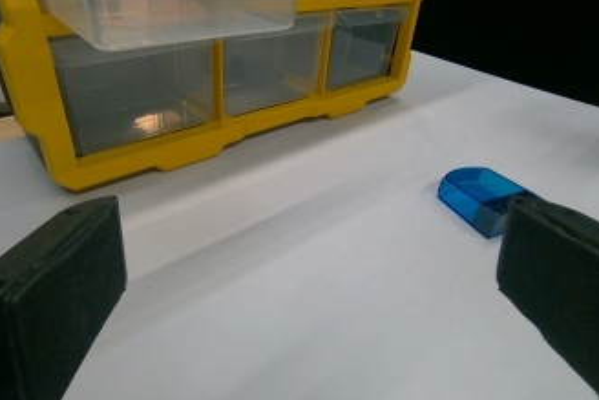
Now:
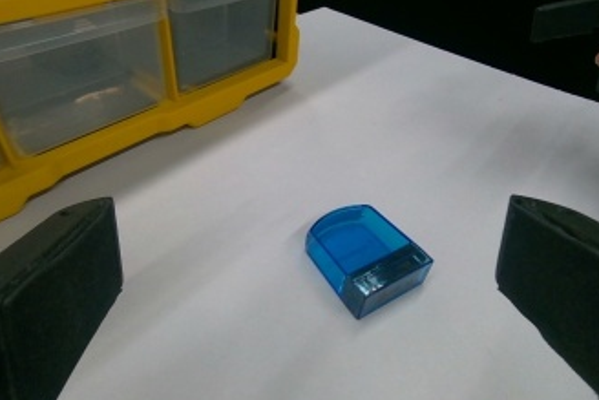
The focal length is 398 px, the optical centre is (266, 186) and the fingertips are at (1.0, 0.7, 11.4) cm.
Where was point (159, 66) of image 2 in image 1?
[315, 66]
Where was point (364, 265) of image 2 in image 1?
[492, 198]
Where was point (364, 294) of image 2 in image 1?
[495, 215]
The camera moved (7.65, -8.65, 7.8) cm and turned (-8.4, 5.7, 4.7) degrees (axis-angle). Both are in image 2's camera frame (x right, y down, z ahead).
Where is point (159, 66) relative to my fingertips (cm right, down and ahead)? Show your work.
Same point in image 1: (315, 66)
Lens distortion: small
Without the rotation = (315, 66) rotated by (8.4, -5.7, -4.7) degrees = (264, -2)
Parallax in x = 264 - 159 = 105 px
Pixels from centre = 264 - 266 = -2 px
Depth = (focal length · move right - pixels from centre · move ahead) / parallax = (398 · 7.65 - (-2) · 7.8) / 105 = (3044.7 - (-15.6)) / 105 = 3060.3 / 105 = 29.1 cm
Right of the camera = (x - centre x) · depth / focal length = (159 - 266) · 29.1 / 398 = -7.8 cm
Down from the camera = (y - centre y) · depth / focal length = (66 - 186) · 29.1 / 398 = -8.8 cm
From the fingertips = (right, down, depth) - fingertips = (-7.8, -8.8, 29.1) - (1.0, 0.7, 11.4) = (-8.8, -9.5, 17.7) cm
Between the fingers? no
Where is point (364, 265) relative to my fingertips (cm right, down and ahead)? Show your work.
Same point in image 1: (492, 198)
Lens distortion: small
Without the rotation = (492, 198) rotated by (8.4, -5.7, -4.7) degrees = (442, 124)
Parallax in y = 124 - 265 = -141 px
Pixels from centre = 124 - 186 = -62 px
Depth = (focal length · move down - pixels from centre · move ahead) / parallax = (398 · (-8.65) - (-62) · 7.8) / (-141) = (-3442.7 - (-483.6)) / (-141) = -2959.1 / (-141) = 21.0 cm
Right of the camera = (x - centre x) · depth / focal length = (364 - 266) · 21.0 / 398 = 5.2 cm
Down from the camera = (y - centre y) · depth / focal length = (265 - 186) · 21.0 / 398 = 4.2 cm
From the fingertips = (right, down, depth) - fingertips = (5.2, 4.2, 21.0) - (1.0, 0.7, 11.4) = (4.2, 3.5, 9.6) cm
Between the fingers? no
